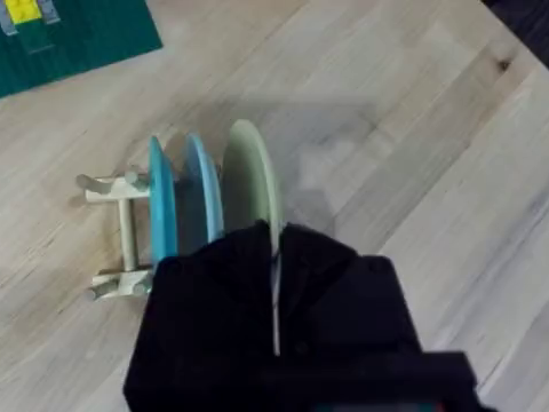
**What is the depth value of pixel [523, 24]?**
Close to 142.0 cm.

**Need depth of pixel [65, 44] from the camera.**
Its depth is about 31.0 cm.

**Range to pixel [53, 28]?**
I'd estimate 30.9 cm.

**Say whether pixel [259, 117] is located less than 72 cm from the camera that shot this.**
Yes.

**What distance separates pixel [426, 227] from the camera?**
34.6 cm.

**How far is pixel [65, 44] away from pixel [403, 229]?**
My estimate is 29.8 cm.

